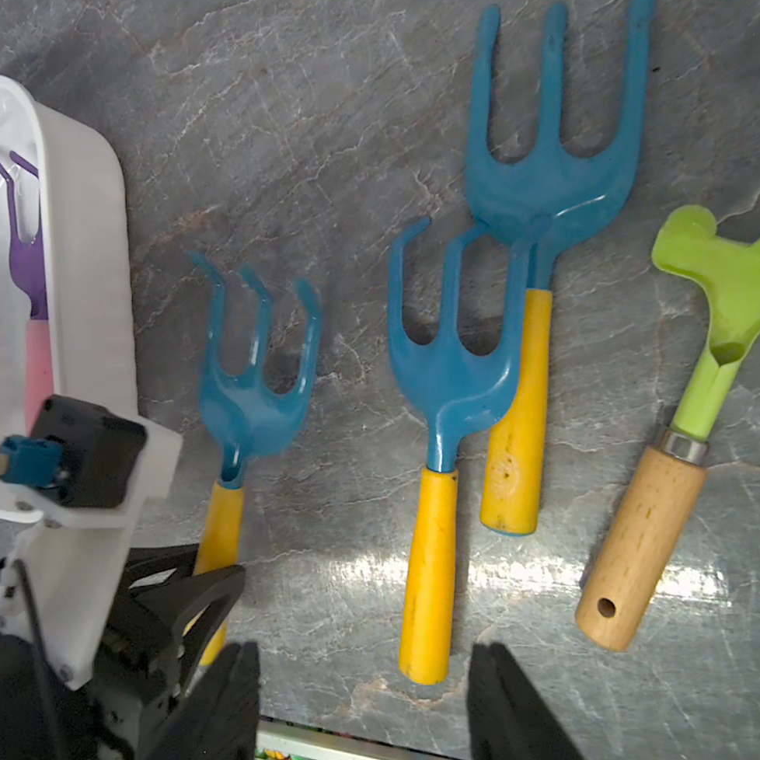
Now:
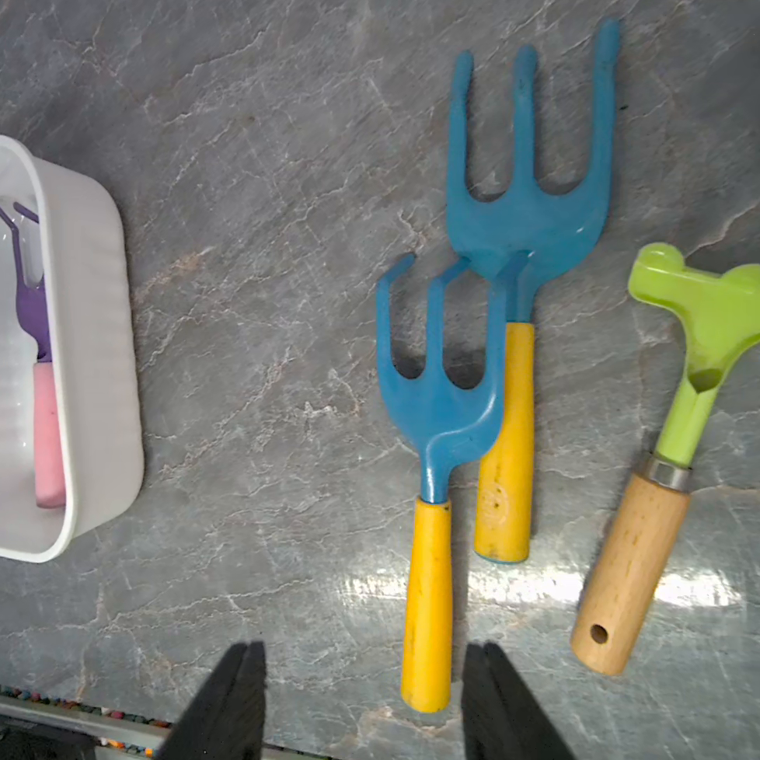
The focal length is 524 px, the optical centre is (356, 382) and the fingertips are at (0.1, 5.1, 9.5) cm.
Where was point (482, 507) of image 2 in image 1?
[492, 478]
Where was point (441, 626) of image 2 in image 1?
[442, 598]
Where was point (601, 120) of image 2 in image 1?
[633, 79]
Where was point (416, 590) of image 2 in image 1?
[419, 561]
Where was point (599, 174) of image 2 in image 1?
[628, 137]
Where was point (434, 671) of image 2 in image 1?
[433, 643]
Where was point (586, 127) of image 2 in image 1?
[616, 88]
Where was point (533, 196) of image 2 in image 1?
[557, 159]
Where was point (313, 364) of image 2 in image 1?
[319, 328]
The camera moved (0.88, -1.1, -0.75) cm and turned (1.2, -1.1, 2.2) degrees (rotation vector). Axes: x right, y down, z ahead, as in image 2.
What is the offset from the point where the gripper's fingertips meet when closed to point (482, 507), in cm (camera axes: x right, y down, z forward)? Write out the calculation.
Match in image 1: (492, 478)
Lens distortion: small
Without the rotation = (492, 478) rotated by (-1.2, 1.1, -2.2) degrees = (507, 484)
Disparity in x = 507 - 482 = 25 px
Pixels from centre = 507 - 356 = 151 px
Depth = (focal length * move right - pixels from centre * move ahead) / disparity = (524 * 0.88 - 151 * (-0.75)) / 25 = (461.12 - (-113.25)) / 25 = 574.37 / 25 = 23.0 cm
Right of the camera: about 5.5 cm
Down from the camera: about 5.2 cm
Offset = (right, down, depth) - fingertips = (5.5, 5.2, 23.0) - (0.1, 5.1, 9.5) = (5.4, 0.1, 13.5) cm
Would closing now pinch that exact spot? no
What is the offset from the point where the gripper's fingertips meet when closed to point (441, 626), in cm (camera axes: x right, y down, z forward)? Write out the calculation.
Match in image 1: (442, 598)
Lens distortion: small
Without the rotation = (442, 598) rotated by (-1.2, 1.1, -2.2) degrees = (462, 608)
Disparity in x = 462 - 441 = 21 px
Pixels from centre = 462 - 356 = 106 px
Depth = (focal length * move right - pixels from centre * move ahead) / disparity = (524 * 0.88 - 106 * (-0.75)) / 21 = (461.12 - (-79.5)) / 21 = 540.62 / 21 = 25.7 cm
Right of the camera: about 4.1 cm
Down from the camera: about 11.2 cm
Offset = (right, down, depth) - fingertips = (4.1, 11.2, 25.7) - (0.1, 5.1, 9.5) = (4.0, 6.1, 16.2) cm
Would closing now pinch that exact spot? no
